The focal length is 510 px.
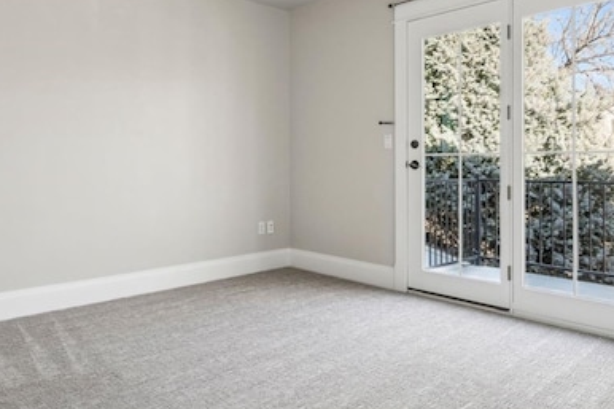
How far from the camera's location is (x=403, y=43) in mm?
4127

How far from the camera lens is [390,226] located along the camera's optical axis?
172 inches

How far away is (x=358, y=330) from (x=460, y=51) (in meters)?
2.13

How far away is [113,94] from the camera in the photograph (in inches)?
148

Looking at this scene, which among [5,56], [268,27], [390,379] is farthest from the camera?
[268,27]

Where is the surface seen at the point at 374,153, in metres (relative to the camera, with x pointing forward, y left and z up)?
(4.43, -0.56, 0.44)

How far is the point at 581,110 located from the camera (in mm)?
3316

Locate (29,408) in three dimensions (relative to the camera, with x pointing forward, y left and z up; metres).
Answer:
(2.12, 1.19, -0.87)

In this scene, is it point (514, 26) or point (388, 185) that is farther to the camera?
point (388, 185)

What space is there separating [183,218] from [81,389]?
2131 mm

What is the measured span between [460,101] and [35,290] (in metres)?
3.34

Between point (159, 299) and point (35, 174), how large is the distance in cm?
130

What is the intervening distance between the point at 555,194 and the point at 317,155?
6.91 feet

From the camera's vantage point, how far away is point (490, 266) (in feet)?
12.5

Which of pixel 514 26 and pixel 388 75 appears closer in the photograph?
pixel 514 26

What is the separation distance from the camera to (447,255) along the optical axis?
403 centimetres

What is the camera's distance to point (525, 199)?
3572 millimetres

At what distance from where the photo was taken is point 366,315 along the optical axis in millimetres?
3605

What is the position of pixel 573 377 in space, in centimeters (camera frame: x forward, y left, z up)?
(271, -127, -83)

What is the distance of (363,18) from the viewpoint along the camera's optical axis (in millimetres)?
4399

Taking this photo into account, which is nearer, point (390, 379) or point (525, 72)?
point (390, 379)

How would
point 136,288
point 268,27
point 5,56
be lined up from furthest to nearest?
point 268,27 → point 136,288 → point 5,56

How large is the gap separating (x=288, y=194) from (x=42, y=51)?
8.79 feet
